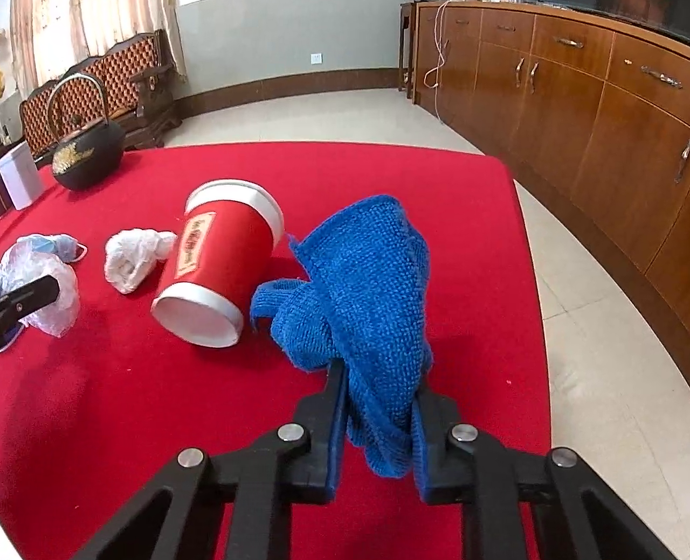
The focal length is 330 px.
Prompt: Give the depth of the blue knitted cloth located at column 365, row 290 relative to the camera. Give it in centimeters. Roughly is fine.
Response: about 10 cm

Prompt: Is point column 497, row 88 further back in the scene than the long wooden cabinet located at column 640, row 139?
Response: yes

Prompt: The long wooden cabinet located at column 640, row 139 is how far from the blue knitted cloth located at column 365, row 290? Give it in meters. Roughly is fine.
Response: about 0.98 m

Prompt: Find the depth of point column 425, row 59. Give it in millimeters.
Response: about 1667 mm

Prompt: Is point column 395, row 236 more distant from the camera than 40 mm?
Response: yes

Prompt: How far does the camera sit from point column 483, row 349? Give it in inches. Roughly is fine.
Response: about 7 in

